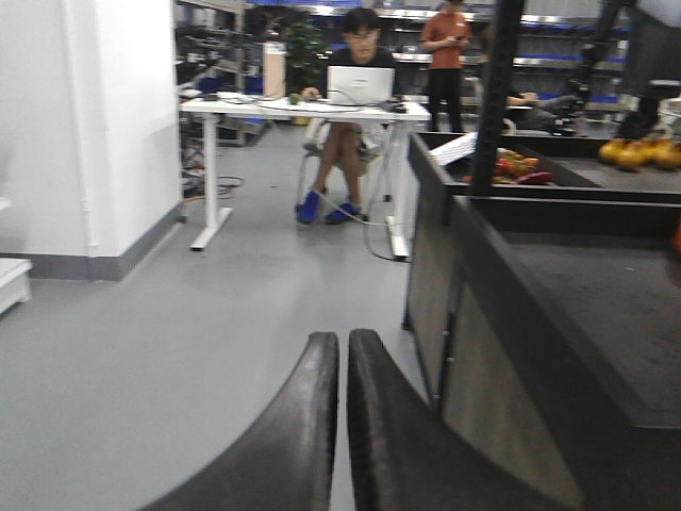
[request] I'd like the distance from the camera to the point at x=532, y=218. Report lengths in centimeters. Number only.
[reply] 109
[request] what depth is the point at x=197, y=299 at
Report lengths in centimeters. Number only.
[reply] 224
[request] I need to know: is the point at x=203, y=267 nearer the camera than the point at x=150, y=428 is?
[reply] no
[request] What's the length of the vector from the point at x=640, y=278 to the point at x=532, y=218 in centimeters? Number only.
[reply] 26
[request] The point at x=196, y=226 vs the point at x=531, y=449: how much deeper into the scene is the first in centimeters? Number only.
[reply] 237
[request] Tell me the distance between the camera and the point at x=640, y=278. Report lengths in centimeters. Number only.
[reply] 88
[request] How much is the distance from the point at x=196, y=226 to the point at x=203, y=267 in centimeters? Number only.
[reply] 63
